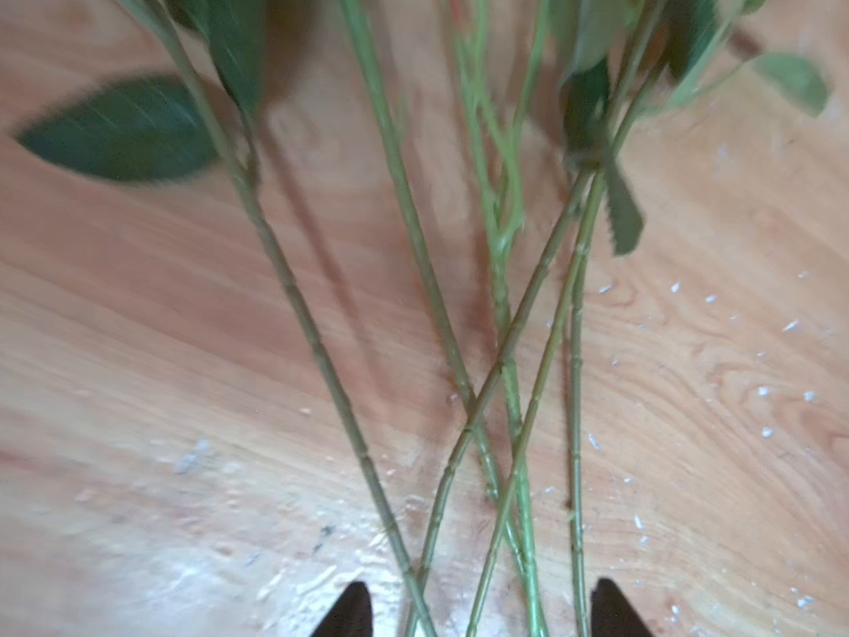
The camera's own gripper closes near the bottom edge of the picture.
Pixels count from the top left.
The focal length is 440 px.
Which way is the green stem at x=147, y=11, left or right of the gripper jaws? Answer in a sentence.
With respect to the fingers, the green stem at x=147, y=11 is located on the left.
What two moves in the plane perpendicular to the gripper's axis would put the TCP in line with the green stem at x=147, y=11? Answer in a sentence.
In the end effector's frame, pointing the fingers straight at the green stem at x=147, y=11 calls for a shift of 10.0cm left and 11.4cm up.
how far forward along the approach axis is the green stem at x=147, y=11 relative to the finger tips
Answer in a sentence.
The along-axis distance from the fingertips to the green stem at x=147, y=11 works out to 10.2cm.
